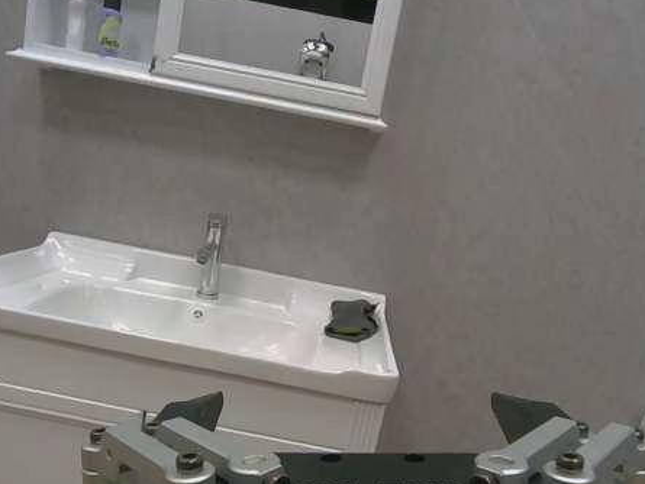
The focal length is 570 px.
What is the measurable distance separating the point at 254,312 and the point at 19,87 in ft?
2.23

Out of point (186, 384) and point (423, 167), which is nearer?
point (186, 384)

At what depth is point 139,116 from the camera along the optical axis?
119.8 centimetres

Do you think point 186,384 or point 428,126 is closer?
point 186,384

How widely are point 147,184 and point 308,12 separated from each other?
0.48 metres

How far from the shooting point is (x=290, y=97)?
107.1 cm

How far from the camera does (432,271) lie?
1.19m

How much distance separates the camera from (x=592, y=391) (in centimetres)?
120.2

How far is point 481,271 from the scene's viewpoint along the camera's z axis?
3.870 ft

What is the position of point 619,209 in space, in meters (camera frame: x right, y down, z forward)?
(0.606, -0.066, 1.150)

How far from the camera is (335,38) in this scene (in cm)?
109.7

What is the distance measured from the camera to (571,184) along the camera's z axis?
1.15 m

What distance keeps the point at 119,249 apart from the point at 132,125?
26.3 centimetres

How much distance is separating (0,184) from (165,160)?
0.37 m

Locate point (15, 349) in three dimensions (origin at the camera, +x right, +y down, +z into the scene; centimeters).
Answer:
(-44.7, 15.8, 82.2)

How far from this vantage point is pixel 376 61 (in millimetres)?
1035

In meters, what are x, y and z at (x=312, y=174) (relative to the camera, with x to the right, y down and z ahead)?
(-0.020, -0.137, 1.177)

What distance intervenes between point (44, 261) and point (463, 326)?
2.875 ft

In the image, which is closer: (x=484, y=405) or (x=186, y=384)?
(x=186, y=384)

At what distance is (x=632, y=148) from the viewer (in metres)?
1.13

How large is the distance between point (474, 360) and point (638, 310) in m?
0.36
